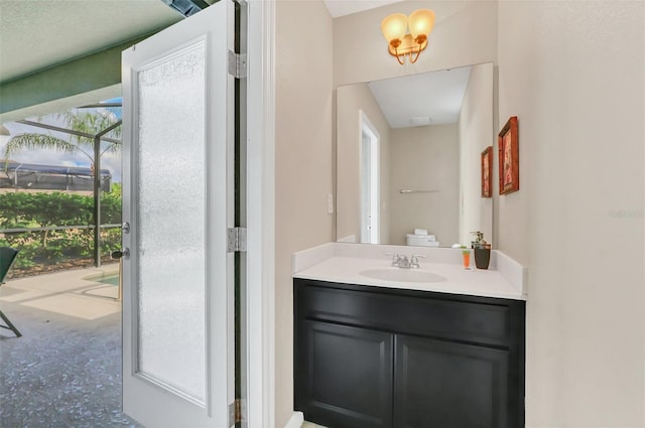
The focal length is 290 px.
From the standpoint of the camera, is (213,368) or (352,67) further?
(352,67)

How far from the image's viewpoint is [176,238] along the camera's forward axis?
149 cm

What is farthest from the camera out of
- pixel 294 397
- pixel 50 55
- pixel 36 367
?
pixel 50 55

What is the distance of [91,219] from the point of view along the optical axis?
7.76 ft

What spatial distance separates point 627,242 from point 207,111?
149 centimetres

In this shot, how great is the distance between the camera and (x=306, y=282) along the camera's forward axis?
1.58m

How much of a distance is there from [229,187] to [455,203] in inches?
57.5

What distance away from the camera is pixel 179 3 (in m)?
1.50

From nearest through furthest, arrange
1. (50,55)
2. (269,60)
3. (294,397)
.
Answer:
1. (269,60)
2. (294,397)
3. (50,55)

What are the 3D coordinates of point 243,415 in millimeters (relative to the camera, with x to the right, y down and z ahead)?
(-385, 981, 1396)

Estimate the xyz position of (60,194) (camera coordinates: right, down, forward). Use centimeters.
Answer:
(-188, -14, 206)

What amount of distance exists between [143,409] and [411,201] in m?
2.04

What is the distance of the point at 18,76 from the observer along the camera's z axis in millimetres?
2098

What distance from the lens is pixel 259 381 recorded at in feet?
4.40

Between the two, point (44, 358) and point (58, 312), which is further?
point (58, 312)

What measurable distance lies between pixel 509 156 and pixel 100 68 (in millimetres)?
3156

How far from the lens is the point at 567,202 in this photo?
0.77 meters

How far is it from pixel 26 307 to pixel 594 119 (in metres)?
3.28

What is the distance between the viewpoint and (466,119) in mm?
1897

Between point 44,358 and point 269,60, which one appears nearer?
point 269,60

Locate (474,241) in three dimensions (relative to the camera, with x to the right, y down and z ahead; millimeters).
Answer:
(958, 172, 1813)

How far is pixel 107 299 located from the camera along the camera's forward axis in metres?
2.93

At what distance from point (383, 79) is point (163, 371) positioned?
7.49 feet
